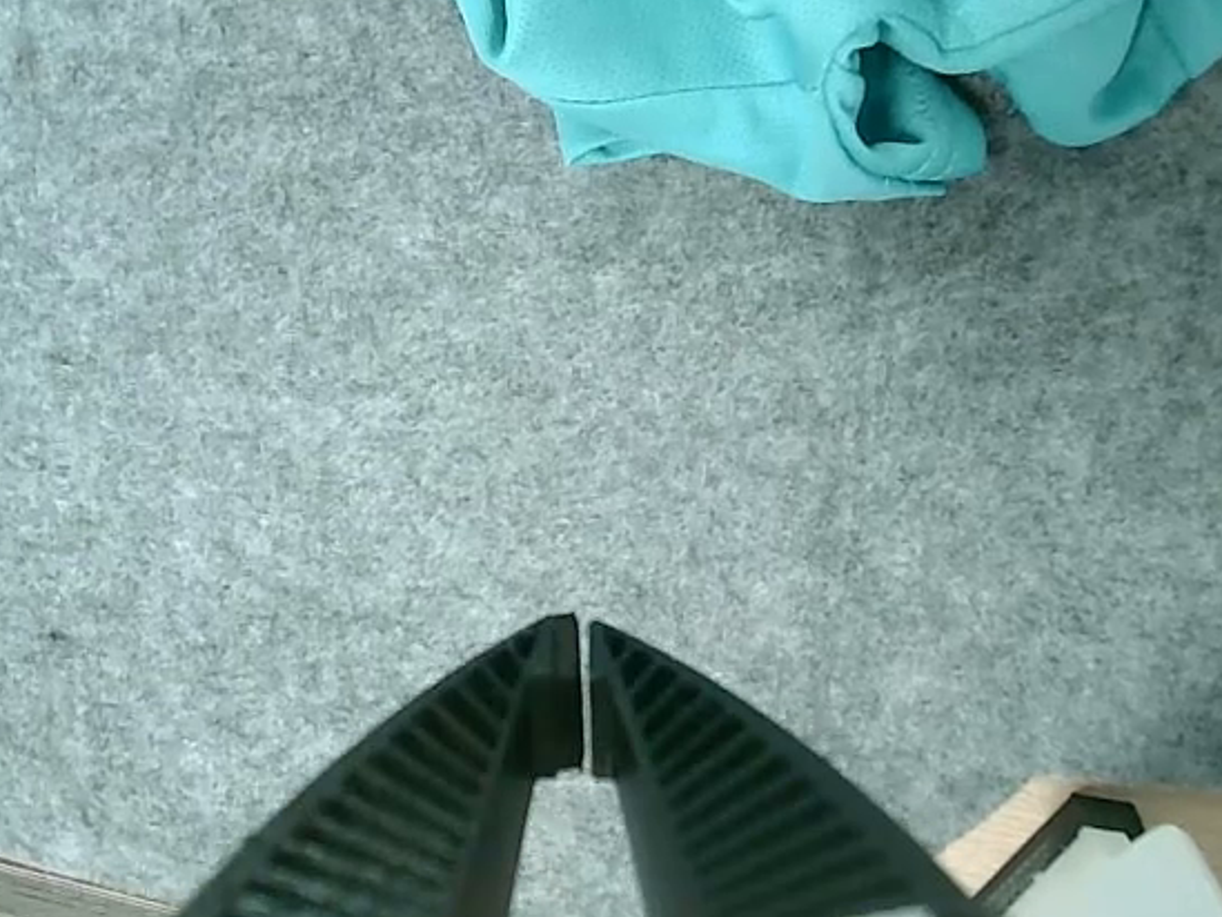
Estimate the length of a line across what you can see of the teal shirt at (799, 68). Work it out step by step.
Actual span ≈ 13.8 cm
Opposite edges: (493, 68), (1205, 68)
Span in the image = 1205 − 493 = 712 px
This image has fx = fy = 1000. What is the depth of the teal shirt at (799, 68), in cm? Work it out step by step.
Depth = focal length × actual span ÷ span in the image = 1000 × 13.8 ÷ 712 = 19.4 cm
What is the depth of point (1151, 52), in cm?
19.3
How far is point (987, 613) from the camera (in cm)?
23.0
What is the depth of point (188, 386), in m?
0.27
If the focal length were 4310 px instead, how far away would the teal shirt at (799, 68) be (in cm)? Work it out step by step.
Depth = focal length × actual span ÷ span in the image = 4310 × 13.8 ÷ 712 = 83.5 cm
